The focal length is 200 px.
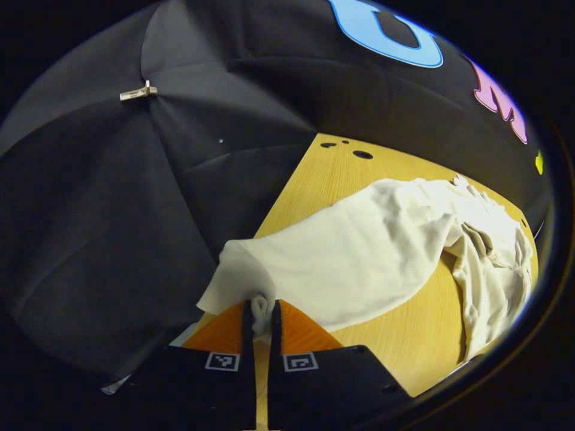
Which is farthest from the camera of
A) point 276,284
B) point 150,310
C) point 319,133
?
point 319,133

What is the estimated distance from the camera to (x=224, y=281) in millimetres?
154

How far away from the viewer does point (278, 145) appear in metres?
0.55

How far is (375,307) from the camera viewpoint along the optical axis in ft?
0.53

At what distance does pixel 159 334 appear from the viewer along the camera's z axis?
1.310 feet

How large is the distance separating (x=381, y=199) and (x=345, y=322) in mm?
236

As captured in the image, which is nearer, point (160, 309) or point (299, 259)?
point (299, 259)

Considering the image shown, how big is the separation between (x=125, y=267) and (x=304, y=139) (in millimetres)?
659

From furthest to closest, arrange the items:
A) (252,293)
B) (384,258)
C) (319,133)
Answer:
(319,133), (384,258), (252,293)

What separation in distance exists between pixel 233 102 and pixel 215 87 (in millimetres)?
74

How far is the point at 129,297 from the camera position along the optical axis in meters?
0.33

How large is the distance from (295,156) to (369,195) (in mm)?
336

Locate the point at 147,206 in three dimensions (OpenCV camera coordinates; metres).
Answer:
(-0.337, -0.028, 0.374)

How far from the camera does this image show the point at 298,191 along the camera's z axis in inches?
13.52

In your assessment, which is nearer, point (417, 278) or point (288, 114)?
point (417, 278)

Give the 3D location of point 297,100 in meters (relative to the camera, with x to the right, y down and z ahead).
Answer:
(0.041, -0.376, 0.461)

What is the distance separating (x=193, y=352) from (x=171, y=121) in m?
0.53

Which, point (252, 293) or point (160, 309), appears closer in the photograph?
point (252, 293)

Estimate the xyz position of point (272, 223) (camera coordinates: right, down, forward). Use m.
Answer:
(-0.022, 0.013, 0.280)

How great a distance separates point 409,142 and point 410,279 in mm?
493

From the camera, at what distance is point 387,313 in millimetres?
157

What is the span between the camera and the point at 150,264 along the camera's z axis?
0.39 meters

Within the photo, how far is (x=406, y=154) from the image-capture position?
512 mm
